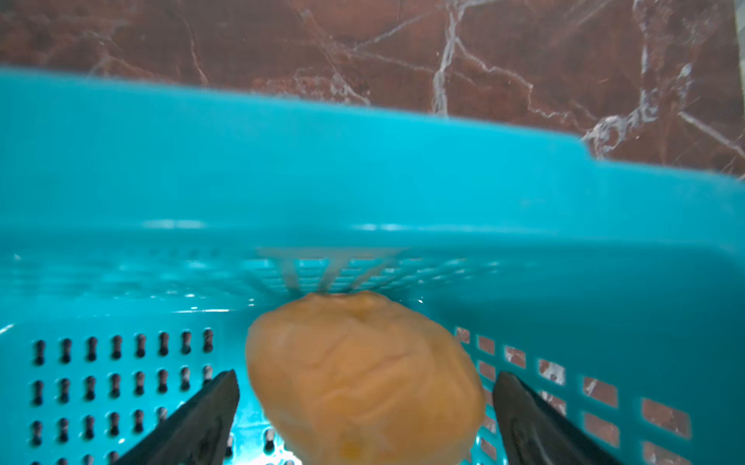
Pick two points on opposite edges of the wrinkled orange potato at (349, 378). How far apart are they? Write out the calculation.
True size ≈ 7.7 cm
Edge pixels: (249, 378), (479, 378)
Size in the image = 479 − 249 = 230 px
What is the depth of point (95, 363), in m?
0.11
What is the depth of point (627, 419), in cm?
7.4
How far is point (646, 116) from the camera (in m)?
0.19
